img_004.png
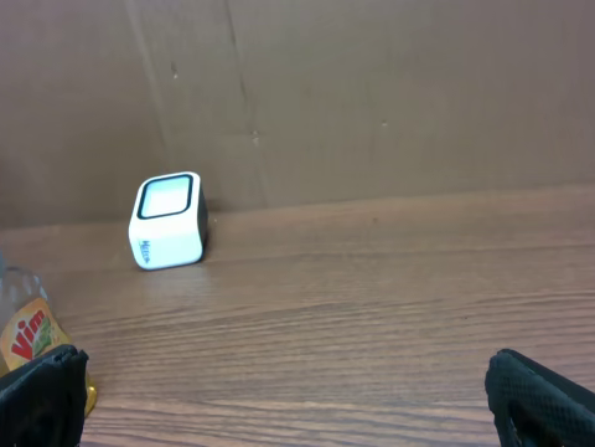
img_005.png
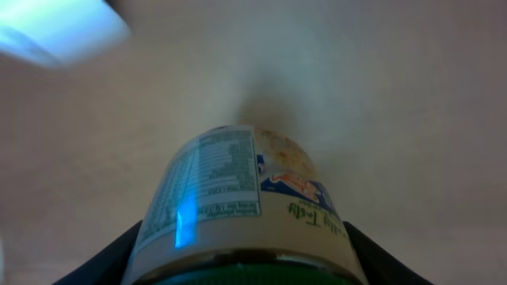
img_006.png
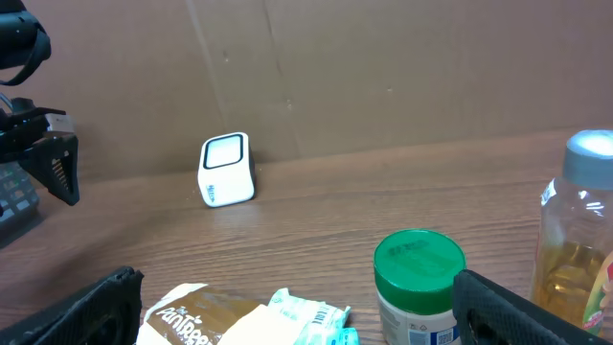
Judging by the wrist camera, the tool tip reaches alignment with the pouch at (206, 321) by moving down.
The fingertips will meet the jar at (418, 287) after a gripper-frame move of 0.074 metres to the right, 0.082 metres down and 0.081 metres forward.
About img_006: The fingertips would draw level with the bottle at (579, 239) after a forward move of 0.081 metres.
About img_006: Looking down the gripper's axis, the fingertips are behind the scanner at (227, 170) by 0.400 metres.
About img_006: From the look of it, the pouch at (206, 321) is 0.239 metres from the camera.
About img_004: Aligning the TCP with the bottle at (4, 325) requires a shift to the left.
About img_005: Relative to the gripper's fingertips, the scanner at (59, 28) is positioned 0.145 metres to the left, 0.069 metres up and 0.136 metres forward.
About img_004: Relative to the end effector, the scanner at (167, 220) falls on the left.
